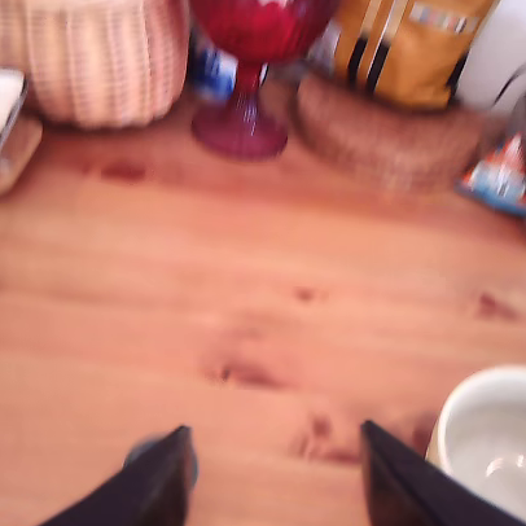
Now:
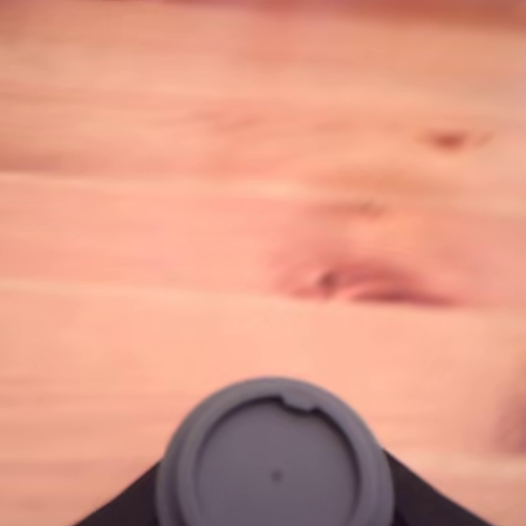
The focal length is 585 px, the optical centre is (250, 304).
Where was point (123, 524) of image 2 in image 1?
on the gripper
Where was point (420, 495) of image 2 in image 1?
on the gripper
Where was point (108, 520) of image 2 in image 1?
on the gripper
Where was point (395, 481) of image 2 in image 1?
on the gripper
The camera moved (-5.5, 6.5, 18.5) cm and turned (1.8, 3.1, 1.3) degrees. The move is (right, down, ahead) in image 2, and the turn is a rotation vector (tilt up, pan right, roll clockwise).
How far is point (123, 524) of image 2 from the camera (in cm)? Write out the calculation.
Same point in image 1: it moves with the camera, so can't triangulate
Depth by eye ≈ 8.8 cm
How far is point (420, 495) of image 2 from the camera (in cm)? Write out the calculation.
Same point in image 1: it moves with the camera, so can't triangulate
Depth by eye ≈ 9.5 cm
